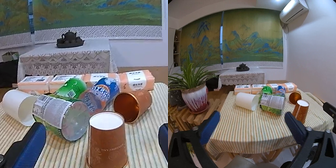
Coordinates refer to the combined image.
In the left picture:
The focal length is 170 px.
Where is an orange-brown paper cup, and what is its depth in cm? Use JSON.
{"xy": [108, 143], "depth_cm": 23.0}
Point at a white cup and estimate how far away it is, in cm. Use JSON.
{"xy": [18, 106], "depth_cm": 34.1}
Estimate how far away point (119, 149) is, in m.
0.238
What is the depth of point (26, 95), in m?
0.368
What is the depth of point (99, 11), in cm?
174.3
